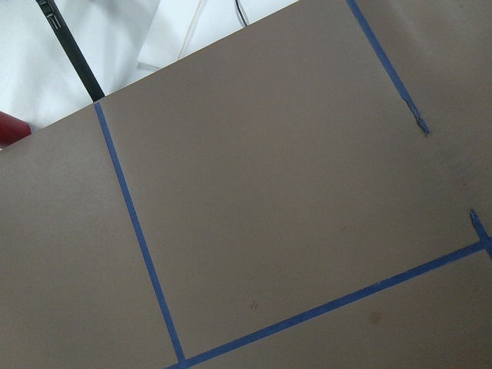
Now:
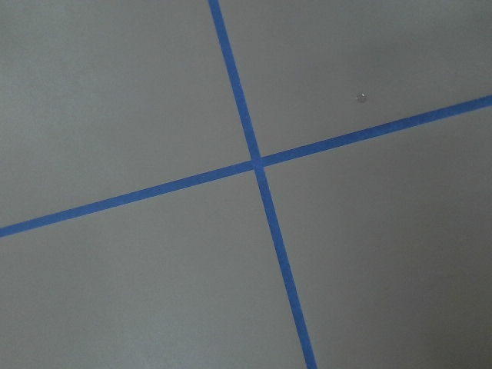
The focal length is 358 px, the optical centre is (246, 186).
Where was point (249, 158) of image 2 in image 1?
[176, 361]
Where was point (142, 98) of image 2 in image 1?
[95, 319]
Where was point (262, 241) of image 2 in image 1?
out of view
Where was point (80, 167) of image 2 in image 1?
out of view
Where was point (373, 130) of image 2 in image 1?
[265, 330]
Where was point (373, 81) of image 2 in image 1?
[259, 292]
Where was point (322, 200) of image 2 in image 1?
out of view
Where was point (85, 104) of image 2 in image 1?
[55, 327]
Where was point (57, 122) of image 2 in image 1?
[36, 343]
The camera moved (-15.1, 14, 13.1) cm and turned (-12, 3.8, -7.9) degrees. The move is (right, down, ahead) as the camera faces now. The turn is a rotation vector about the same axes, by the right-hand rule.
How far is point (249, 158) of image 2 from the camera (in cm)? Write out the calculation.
Match in image 1: (176, 361)
Lens distortion: small
With the camera's turn undone = (176, 361) rotated by (12, -3.8, 7.9) degrees = (140, 266)
Parallax in x = 140 - 249 = -109 px
Pixels from centre = 140 - 246 = -106 px
Depth = (focal length × move right - pixels from centre × move ahead) / parallax = (358 × (-15.1) - (-106) × 13.1) / (-109) = (-5405.8 - (-1388.6)) / (-109) = -4017.2 / (-109) = 36.9 cm
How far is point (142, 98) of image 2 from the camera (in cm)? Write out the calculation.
Match in image 1: (95, 319)
Lens distortion: small
With the camera's turn undone = (95, 319) rotated by (12, -3.8, 7.9) degrees = (63, 219)
Parallax in y = 219 - 98 = 121 px
Pixels from centre = 219 - 186 = 33 px
Depth = (focal length × move down - pixels from centre × move ahead) / parallax = (358 × 14 - 33 × 13.1) / 121 = (5012 - 432.3) / 121 = 4579.7 / 121 = 37.8 cm
